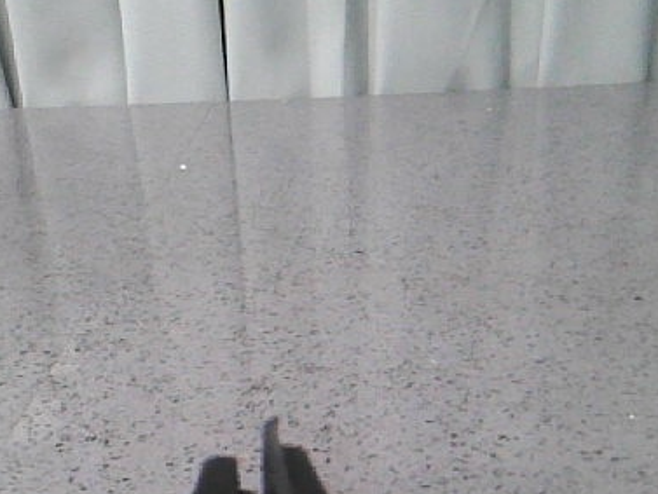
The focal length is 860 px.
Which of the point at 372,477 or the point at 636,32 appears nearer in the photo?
the point at 372,477

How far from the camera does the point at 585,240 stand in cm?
44.2

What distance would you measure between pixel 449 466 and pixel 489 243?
188 millimetres

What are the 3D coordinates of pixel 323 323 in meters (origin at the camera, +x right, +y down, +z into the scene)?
(-0.002, 0.032, 0.362)

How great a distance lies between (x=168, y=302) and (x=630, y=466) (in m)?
0.204

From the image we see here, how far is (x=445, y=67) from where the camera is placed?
0.760 metres

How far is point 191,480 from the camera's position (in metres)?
0.263

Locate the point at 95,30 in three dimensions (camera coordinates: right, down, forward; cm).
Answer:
(-20.6, -19.1, 75.3)

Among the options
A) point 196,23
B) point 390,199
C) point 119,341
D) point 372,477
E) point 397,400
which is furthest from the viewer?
point 196,23

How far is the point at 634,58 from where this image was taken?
75.9 cm

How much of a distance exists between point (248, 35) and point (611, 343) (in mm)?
494

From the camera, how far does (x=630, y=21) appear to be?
2.448ft

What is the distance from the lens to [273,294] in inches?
15.37

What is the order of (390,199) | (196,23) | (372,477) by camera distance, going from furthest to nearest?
(196,23) > (390,199) > (372,477)

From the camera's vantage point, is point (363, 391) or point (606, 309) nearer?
point (363, 391)

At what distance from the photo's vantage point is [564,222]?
1.531ft

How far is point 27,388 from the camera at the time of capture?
0.316 metres

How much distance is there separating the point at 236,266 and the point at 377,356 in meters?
0.112

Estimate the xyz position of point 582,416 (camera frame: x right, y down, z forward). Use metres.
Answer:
(0.084, 0.057, 0.296)

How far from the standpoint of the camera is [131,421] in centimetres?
29.4

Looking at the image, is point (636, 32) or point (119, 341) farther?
point (636, 32)

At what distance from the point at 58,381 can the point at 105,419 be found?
0.036 metres

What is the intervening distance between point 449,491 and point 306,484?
16.9cm
